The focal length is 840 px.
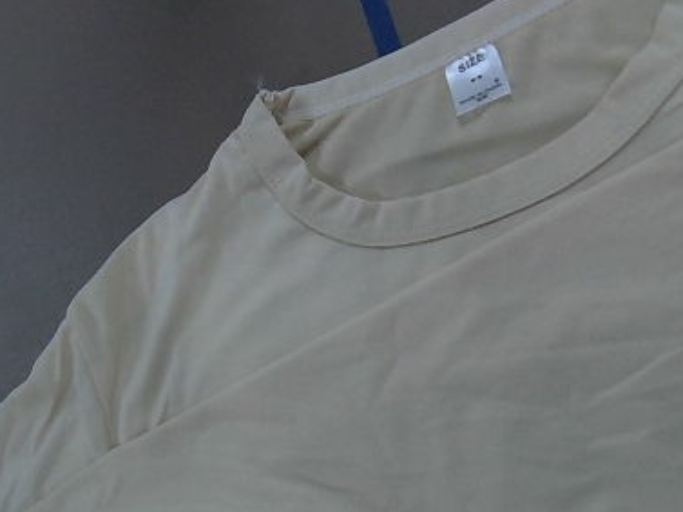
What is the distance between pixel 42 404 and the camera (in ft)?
1.250

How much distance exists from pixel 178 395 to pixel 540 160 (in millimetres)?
173

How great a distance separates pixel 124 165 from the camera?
399 millimetres

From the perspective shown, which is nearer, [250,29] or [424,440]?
[424,440]

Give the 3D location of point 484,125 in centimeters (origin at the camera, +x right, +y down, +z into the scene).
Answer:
(5.2, -4.7, 30.8)

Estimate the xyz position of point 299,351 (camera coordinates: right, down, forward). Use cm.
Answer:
(-1.6, 3.7, 32.1)

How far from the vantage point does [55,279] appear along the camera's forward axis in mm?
404

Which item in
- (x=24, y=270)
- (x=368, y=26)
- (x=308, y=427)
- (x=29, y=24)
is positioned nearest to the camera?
(x=308, y=427)

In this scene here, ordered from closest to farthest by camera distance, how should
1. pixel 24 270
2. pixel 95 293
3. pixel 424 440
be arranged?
pixel 424 440
pixel 95 293
pixel 24 270

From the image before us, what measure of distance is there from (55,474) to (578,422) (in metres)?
0.236

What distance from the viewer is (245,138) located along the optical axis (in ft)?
1.159

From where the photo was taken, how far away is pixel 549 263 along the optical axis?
0.282 meters

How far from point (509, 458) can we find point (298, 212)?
12.9 cm

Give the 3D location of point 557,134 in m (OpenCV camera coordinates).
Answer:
(0.074, -0.042, 0.295)

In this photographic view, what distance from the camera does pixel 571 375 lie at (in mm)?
269

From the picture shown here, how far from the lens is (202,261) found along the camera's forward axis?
1.173 feet

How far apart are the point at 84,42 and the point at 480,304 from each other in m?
0.266

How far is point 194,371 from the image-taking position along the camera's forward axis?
0.346 meters

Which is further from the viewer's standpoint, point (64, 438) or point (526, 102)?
point (64, 438)

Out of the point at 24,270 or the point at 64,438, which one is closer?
the point at 64,438

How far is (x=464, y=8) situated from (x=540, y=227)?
0.095 meters

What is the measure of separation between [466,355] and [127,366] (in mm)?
157

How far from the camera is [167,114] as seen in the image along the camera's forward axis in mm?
392
